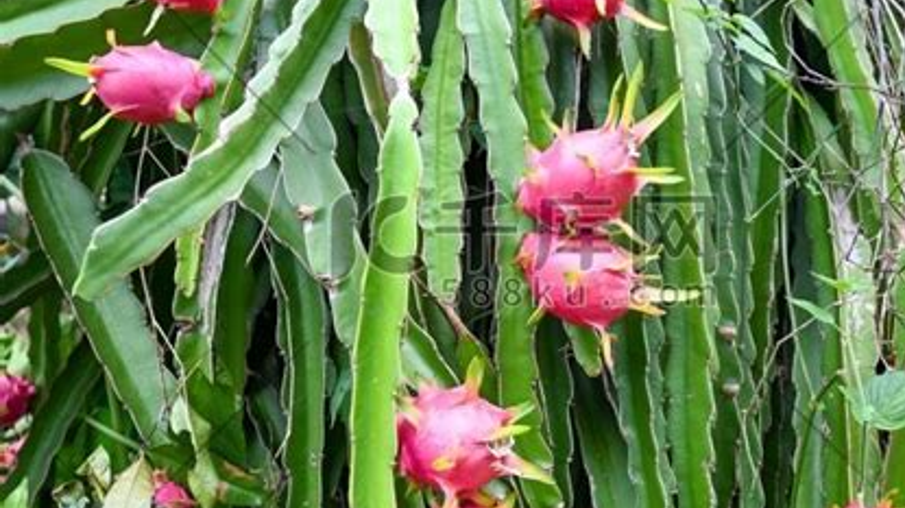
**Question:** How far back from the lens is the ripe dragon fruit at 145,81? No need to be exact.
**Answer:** 1.4 meters

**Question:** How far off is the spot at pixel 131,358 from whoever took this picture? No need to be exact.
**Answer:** 1.6 meters

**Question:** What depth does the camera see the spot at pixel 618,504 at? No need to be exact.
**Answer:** 1.6 meters

